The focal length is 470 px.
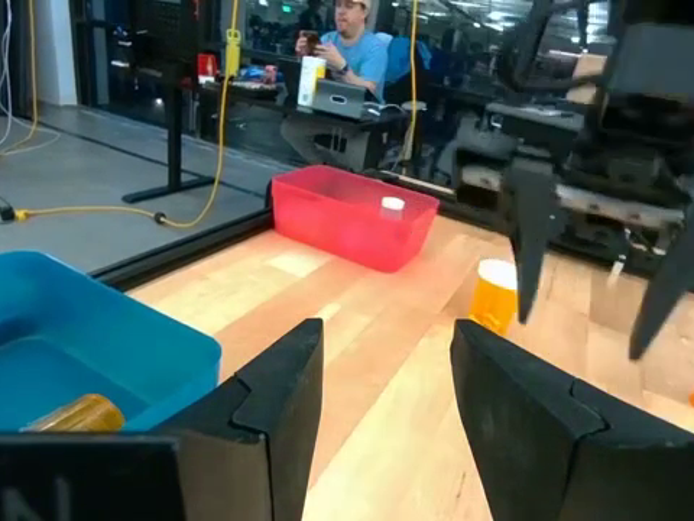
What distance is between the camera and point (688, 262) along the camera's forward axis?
220 millimetres

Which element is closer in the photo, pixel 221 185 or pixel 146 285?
pixel 146 285

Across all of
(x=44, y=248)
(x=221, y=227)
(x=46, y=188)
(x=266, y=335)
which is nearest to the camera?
(x=266, y=335)

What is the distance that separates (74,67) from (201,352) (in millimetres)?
4758

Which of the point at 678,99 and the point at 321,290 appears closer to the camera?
the point at 678,99

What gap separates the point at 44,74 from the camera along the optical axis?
403.4 cm

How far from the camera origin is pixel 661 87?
203 mm

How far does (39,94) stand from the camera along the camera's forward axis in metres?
4.106

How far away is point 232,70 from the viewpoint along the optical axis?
2481 mm

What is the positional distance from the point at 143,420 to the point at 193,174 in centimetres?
339.7

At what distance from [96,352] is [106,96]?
4.661 m

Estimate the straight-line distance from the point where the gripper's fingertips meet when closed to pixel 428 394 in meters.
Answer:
0.267

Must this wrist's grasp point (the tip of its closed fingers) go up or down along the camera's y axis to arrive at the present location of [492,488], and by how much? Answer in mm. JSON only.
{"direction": "down", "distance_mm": 20}

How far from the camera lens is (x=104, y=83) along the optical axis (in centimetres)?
416.5

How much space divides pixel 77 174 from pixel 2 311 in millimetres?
3210

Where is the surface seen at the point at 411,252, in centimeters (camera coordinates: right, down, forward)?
(7.8, -1.0, 57.2)

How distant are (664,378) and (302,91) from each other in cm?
210.4

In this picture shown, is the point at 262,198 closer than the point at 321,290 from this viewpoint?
No

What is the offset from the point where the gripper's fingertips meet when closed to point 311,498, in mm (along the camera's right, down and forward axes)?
(-30, 112, 148)

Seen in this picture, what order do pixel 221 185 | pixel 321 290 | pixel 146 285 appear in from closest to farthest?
pixel 146 285 < pixel 321 290 < pixel 221 185

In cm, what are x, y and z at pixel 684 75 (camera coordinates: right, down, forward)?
(14.6, -8.0, 20.2)

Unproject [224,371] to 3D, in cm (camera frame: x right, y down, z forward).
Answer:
(-8.9, 8.1, 34.0)

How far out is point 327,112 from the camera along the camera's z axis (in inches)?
86.32

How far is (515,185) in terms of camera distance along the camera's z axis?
25.1 cm

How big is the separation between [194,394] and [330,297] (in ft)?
0.793

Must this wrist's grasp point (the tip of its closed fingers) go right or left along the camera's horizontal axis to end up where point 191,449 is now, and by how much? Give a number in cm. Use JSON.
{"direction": "left", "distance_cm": 2.3}

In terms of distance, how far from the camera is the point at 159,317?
0.279 m
